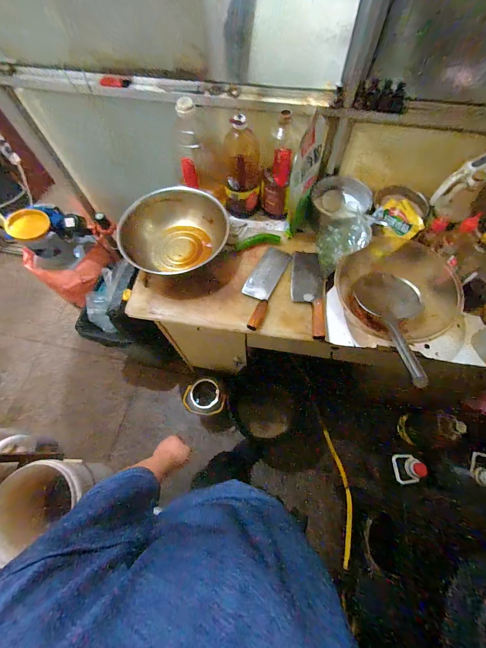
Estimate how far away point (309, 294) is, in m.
0.744
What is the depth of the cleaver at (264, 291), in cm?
77.6
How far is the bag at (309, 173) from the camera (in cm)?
76.4
